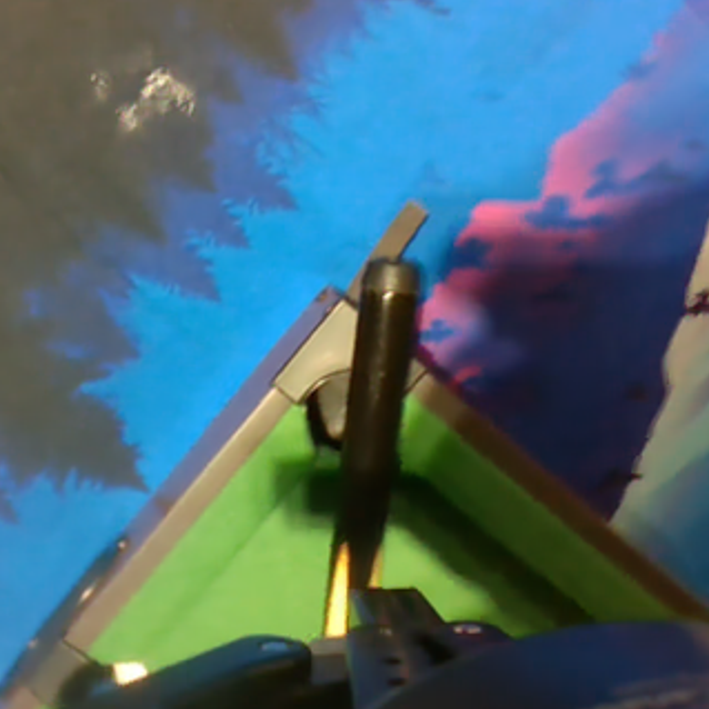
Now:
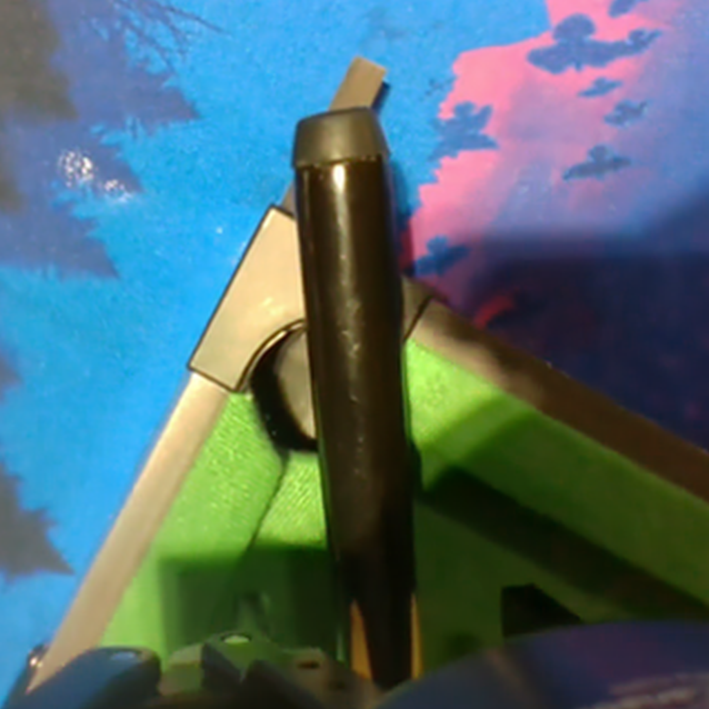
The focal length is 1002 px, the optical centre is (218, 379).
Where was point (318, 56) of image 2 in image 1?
[385, 185]
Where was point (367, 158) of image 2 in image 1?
[406, 293]
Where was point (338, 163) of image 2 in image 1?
[389, 291]
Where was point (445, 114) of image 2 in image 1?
[460, 241]
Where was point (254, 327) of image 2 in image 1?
[317, 368]
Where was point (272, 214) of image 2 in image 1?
[342, 302]
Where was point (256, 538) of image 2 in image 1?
[288, 495]
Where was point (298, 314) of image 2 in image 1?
[346, 366]
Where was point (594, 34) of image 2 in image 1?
[570, 210]
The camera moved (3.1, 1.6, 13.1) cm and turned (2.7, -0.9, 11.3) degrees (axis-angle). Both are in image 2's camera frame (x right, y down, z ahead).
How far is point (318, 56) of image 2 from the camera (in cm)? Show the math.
Same point in image 1: (385, 185)
Lens distortion: small
Without the rotation = (385, 185) rotated by (-2.7, 0.9, -11.3) degrees = (363, 203)
Parallax in y = 203 - 56 = 147 px
Pixels from centre = 203 - 379 = -176 px
Depth = (focal length * move down - pixels from centre * move ahead) / parallax = (1002 * 1.6 - (-176) * 13.1) / 147 = (1603.2 - (-2305.6)) / 147 = 3908.8 / 147 = 26.6 cm
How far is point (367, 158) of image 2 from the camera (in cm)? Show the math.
Same point in image 1: (406, 293)
Lens distortion: small
Without the rotation = (406, 293) rotated by (-2.7, 0.9, -11.3) degrees = (406, 303)
Parallax in y = 303 - 158 = 145 px
Pixels from centre = 303 - 379 = -76 px
Depth = (focal length * move down - pixels from centre * move ahead) / parallax = (1002 * 1.6 - (-76) * 13.1) / 145 = (1603.2 - (-995.6)) / 145 = 2598.8 / 145 = 17.9 cm
